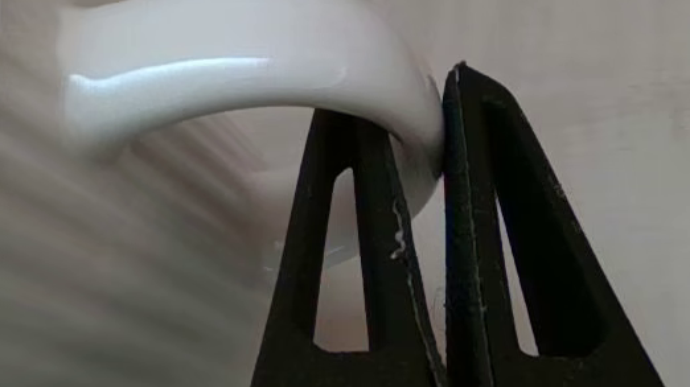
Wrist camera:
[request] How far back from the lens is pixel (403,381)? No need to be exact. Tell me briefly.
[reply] I'd estimate 8 cm.
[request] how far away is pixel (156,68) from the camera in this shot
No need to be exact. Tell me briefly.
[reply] Its depth is about 8 cm.
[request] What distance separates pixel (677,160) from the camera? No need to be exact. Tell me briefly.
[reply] Pixel (677,160) sits about 18 cm away.
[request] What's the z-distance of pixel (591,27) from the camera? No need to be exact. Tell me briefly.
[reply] Around 20 cm.
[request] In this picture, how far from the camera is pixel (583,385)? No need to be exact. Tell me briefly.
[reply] Depth: 8 cm.
